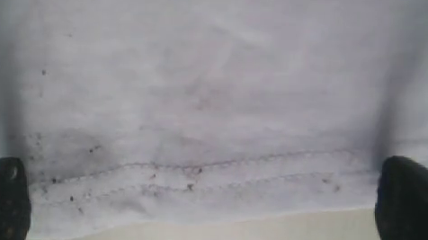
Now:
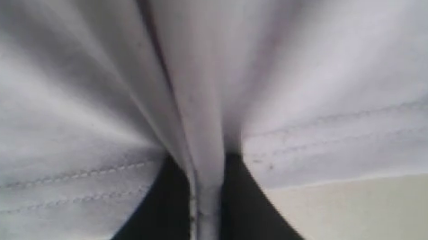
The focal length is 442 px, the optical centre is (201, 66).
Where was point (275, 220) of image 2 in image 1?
on the gripper
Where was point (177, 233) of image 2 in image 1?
on the gripper
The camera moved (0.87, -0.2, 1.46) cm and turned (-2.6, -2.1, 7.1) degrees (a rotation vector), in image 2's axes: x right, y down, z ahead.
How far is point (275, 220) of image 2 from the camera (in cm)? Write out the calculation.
Match in image 1: it moves with the camera, so can't triangulate
Estimated depth: about 8.5 cm
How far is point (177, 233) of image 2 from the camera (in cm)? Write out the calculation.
Match in image 1: it moves with the camera, so can't triangulate
Estimated depth: about 8.0 cm
